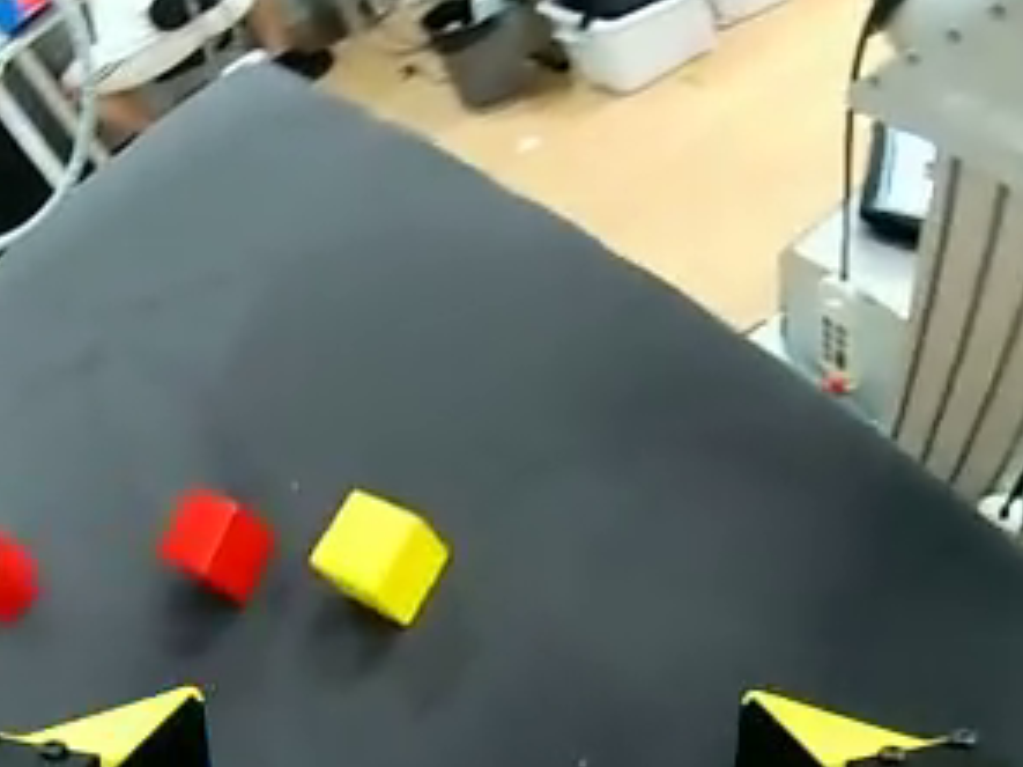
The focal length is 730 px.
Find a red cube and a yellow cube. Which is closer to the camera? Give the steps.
Red cube: pixel (220, 543), depth: about 26.5 cm
Yellow cube: pixel (383, 557), depth: about 23.7 cm
Depths: 23.7 < 26.5
Answer: yellow cube
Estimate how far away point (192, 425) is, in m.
0.353
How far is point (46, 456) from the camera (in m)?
0.385
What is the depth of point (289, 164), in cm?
46.9
